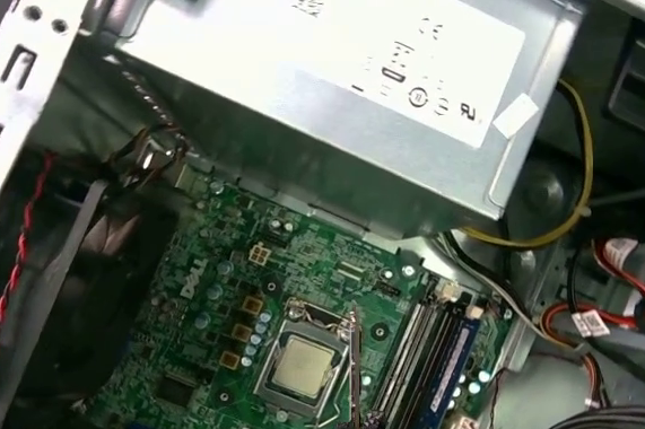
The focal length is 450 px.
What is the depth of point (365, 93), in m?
0.14
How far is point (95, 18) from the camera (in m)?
0.13
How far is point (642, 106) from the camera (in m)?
0.16
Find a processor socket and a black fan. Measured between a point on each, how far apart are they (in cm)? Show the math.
Processor socket: at (304, 364), depth ≈ 27.8 cm
Black fan: at (125, 237), depth ≈ 19.1 cm
Offset across the image ≈ 10.2 cm
Depth offset = 27.8 - 19.1 = 8.7 cm
Distance = √(offset across the image² + depth offset²) = √(10.2² + 8.7²) = 13.4 cm
